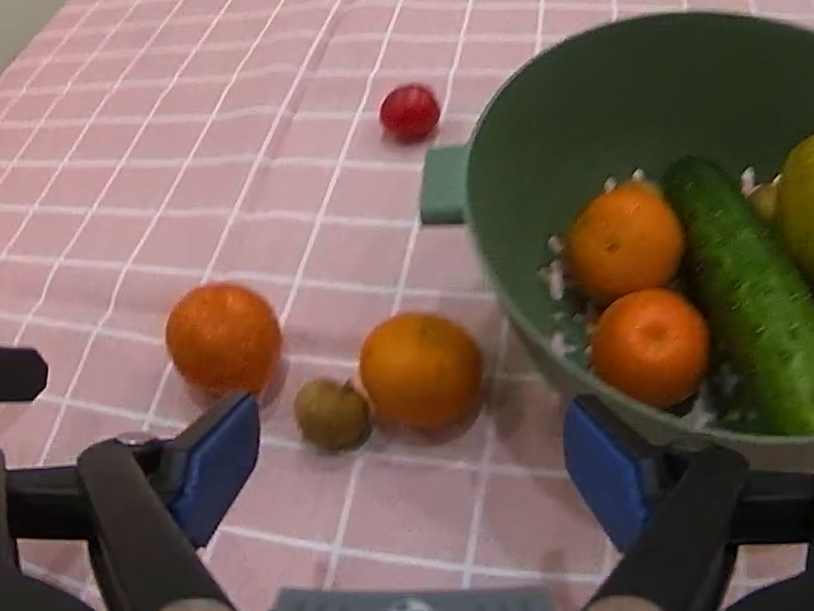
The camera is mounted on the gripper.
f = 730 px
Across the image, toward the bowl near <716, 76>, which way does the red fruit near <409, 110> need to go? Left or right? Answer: Right.
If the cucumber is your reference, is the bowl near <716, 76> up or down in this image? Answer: Up.
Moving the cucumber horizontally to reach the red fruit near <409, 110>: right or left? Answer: Left.
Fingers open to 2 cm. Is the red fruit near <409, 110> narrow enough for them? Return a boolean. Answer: False
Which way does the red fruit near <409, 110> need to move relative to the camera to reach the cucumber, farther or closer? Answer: Closer.
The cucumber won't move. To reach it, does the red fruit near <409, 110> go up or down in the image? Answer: Down.
